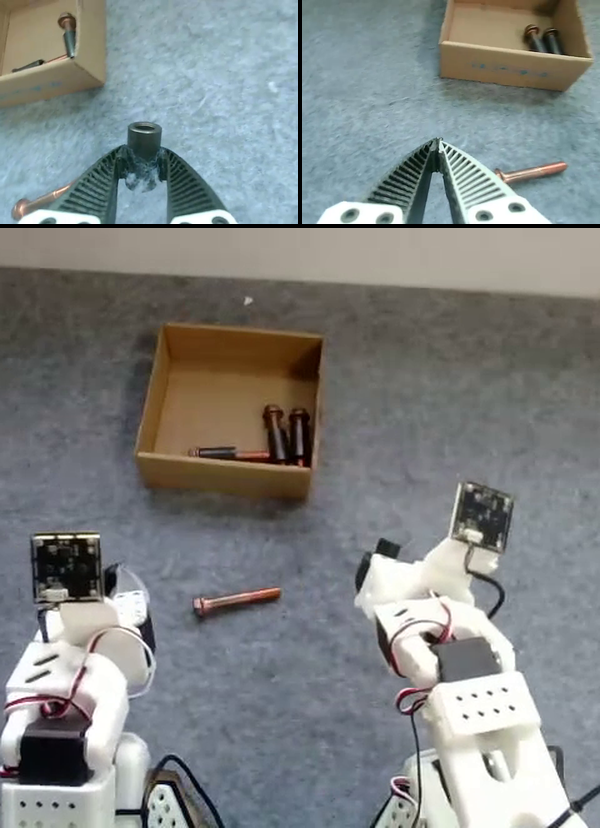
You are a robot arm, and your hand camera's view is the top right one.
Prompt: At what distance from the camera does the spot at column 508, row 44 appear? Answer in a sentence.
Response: From where the picture was taken, the spot at column 508, row 44 is about 27.3 cm away.

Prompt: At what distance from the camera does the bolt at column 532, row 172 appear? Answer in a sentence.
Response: From where the picture was taken, the bolt at column 532, row 172 is about 18.9 cm away.

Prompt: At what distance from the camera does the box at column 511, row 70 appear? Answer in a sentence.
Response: From where the picture was taken, the box at column 511, row 70 is about 22.1 cm away.

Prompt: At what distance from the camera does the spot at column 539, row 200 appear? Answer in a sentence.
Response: From where the picture was taken, the spot at column 539, row 200 is about 18.5 cm away.

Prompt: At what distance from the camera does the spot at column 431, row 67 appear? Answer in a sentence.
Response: From where the picture was taken, the spot at column 431, row 67 is about 25.4 cm away.

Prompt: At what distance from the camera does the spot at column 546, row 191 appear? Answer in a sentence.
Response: From where the picture was taken, the spot at column 546, row 191 is about 18.8 cm away.

